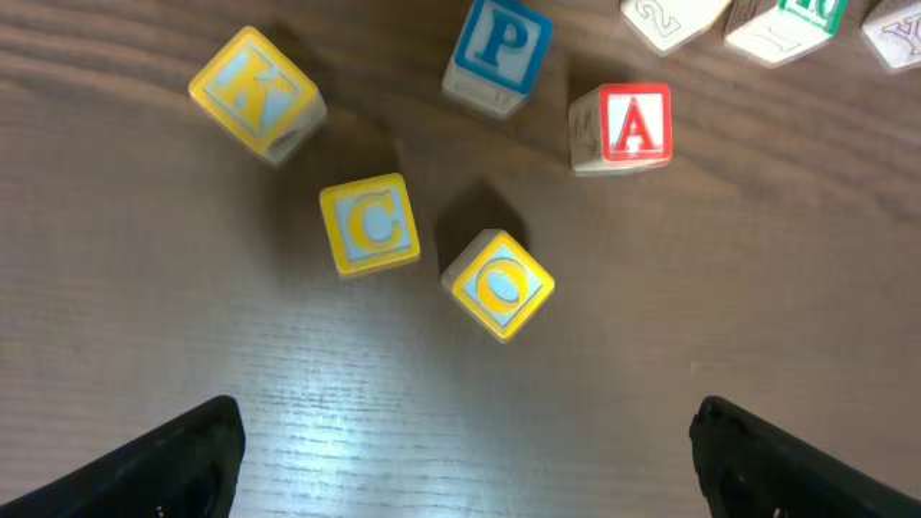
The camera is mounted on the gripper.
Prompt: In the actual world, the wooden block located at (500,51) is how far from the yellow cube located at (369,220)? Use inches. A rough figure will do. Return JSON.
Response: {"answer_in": 3}

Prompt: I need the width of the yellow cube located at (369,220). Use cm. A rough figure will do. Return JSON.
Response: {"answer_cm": 3}

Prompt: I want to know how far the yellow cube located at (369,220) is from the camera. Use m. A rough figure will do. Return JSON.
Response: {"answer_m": 0.16}

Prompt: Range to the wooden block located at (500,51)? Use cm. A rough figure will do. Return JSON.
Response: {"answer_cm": 17}

